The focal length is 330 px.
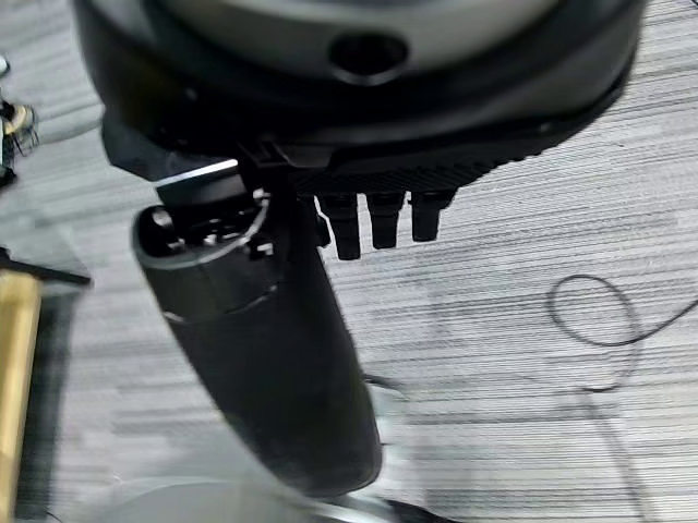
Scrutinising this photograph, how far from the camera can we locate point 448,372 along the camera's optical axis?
0.562 meters

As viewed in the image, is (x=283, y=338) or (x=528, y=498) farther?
(x=528, y=498)

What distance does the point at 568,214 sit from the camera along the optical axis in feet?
1.923

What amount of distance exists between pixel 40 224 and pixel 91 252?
20.4 centimetres

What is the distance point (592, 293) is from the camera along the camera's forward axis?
1.797ft

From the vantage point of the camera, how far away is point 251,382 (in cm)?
6.4

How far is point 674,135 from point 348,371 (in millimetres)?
795

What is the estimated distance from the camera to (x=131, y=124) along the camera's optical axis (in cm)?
5.2

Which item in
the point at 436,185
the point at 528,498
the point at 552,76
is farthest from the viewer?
the point at 528,498

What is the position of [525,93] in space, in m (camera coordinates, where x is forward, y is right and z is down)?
(0.047, 0.025, -0.025)

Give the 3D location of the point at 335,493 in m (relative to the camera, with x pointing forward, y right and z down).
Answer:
(0.092, -0.004, 0.062)

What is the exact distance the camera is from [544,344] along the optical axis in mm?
545

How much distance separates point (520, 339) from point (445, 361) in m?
0.129

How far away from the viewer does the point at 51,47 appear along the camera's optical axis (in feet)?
3.487

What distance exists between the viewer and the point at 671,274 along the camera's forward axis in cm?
52.9

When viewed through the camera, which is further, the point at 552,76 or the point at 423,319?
the point at 423,319

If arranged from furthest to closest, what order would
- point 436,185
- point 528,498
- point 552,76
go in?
point 528,498
point 436,185
point 552,76

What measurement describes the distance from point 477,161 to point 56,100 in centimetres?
138.2

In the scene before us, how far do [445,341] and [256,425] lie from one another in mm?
548

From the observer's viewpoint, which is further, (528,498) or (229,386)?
(528,498)

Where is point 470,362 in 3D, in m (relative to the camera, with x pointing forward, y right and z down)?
(0.560, 0.207, 0.158)

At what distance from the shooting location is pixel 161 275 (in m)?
0.054

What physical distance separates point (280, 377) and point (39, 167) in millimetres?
1266
